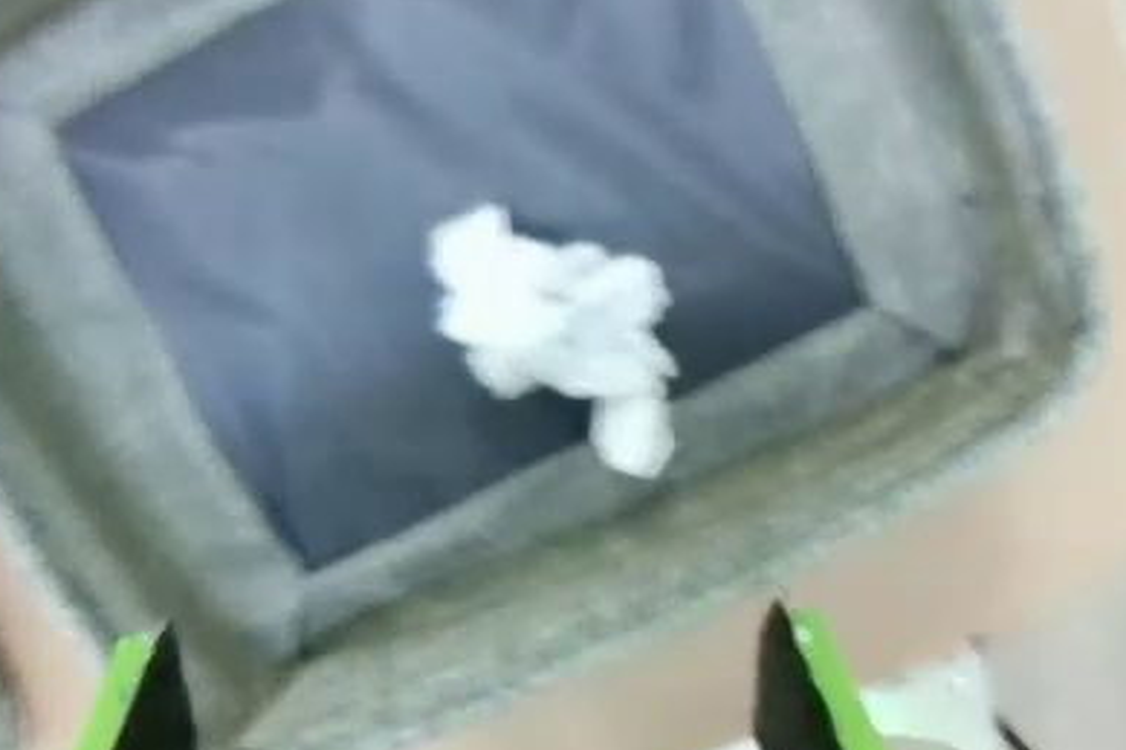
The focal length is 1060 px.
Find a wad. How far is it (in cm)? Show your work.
Pixel: (563, 325)
Edge pixels: (429, 235), (666, 387)
Size in pixels = √((666 − 429)² + (387 − 235)²) = 282 px
Physical size ≈ 7.8 cm
Distance from the camera = focal length × physical size ÷ size in pixels = 1060 × 7.8 ÷ 282 = 29.3 cm
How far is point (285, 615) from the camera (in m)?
0.335
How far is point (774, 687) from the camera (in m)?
0.126
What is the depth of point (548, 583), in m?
0.300
